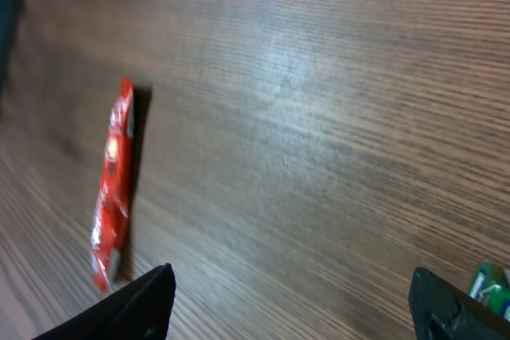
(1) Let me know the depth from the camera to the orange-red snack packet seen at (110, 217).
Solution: Close to 21.5 cm.
